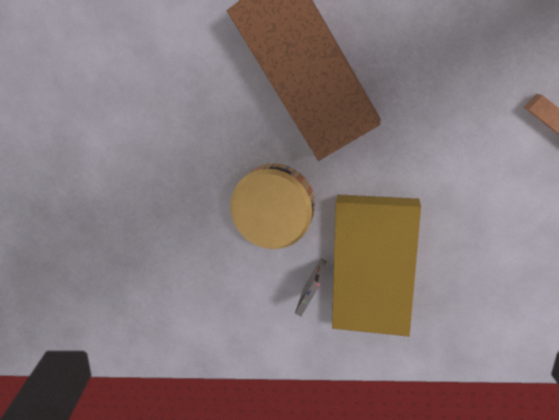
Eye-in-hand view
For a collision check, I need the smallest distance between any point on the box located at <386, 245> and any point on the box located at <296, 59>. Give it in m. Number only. 0.047
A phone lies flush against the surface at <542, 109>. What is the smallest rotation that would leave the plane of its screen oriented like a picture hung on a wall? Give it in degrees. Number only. 90
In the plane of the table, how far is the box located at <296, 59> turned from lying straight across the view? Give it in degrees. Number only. 57
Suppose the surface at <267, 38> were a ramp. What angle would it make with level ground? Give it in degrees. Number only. 0
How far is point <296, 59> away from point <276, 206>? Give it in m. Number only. 0.141
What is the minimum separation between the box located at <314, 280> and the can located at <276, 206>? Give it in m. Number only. 0.036
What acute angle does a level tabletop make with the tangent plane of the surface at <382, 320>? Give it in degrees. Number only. 0
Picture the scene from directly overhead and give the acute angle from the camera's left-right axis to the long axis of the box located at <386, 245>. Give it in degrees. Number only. 90
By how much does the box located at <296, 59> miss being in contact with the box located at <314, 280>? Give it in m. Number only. 0.117
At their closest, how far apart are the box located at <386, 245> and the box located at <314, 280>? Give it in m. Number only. 0.010
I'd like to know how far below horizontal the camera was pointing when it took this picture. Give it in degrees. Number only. 69
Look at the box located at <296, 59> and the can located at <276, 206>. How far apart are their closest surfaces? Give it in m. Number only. 0.033
